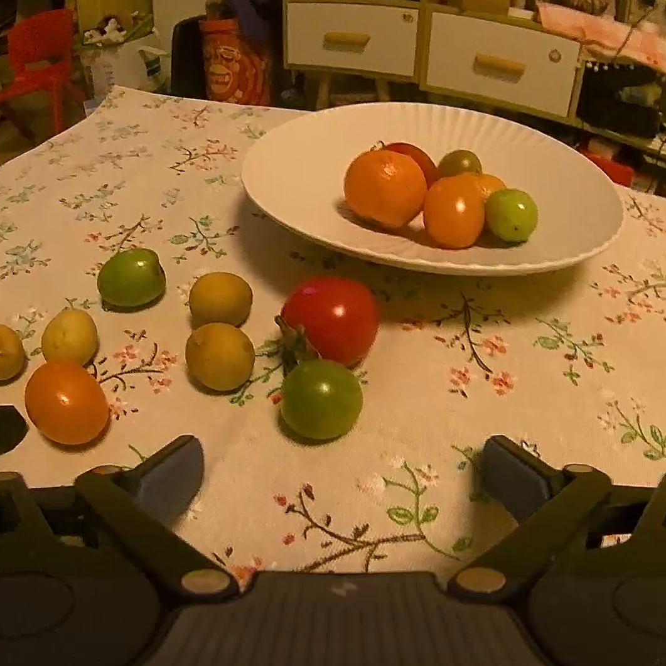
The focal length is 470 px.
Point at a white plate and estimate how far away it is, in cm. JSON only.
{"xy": [294, 191], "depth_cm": 24.4}
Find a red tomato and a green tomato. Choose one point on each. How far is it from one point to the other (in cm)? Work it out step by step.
Red tomato: at (333, 319), depth: about 16.6 cm
Green tomato: at (320, 397), depth: about 14.8 cm
Gap across the image: about 2.6 cm
Depth gap = 16.6 - 14.8 = 1.8 cm
Straight-line distance = sqrt(gap across the image^2 + depth gap^2) = sqrt(2.6^2 + 1.8^2) = 3.2 cm
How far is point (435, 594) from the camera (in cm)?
5.3
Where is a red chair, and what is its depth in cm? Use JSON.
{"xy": [37, 66], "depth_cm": 122.5}
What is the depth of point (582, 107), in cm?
91.0
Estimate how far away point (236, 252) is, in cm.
24.4
